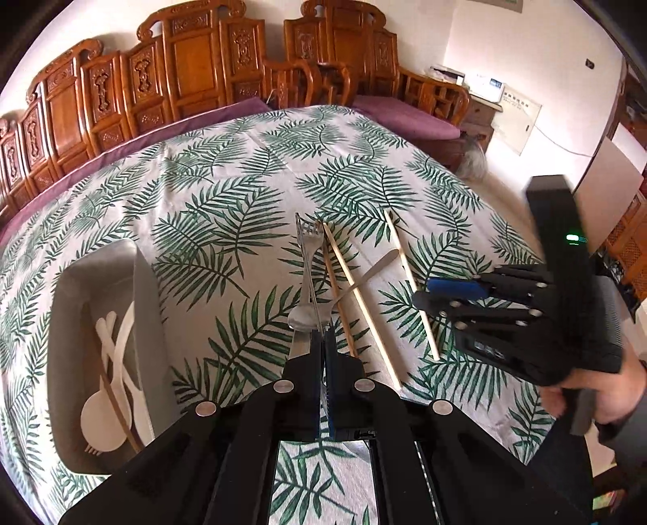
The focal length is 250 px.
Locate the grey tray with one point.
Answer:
(69, 283)

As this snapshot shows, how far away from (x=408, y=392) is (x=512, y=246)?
292mm

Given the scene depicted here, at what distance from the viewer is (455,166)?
108.7 cm

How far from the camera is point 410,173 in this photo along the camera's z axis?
0.38 m

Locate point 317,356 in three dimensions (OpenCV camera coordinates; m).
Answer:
(-0.002, 0.034, 0.099)

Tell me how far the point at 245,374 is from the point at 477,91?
1961 millimetres

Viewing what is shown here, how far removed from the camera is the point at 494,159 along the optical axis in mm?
1296

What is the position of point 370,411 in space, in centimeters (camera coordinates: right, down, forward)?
(1.5, 4.4, 7.1)

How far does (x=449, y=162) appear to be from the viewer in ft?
3.42

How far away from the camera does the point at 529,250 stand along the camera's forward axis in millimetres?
303

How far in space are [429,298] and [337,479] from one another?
0.534ft

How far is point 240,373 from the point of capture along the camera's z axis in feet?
0.59

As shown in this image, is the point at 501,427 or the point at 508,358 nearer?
the point at 508,358

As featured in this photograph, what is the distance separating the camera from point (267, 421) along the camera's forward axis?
63 mm

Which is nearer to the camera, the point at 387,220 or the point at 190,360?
the point at 190,360

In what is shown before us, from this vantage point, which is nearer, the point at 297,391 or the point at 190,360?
the point at 297,391

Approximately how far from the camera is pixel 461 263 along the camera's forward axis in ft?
0.88

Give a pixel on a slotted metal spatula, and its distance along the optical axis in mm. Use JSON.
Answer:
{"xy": [305, 259], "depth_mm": 253}

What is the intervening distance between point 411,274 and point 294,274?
12.0 cm
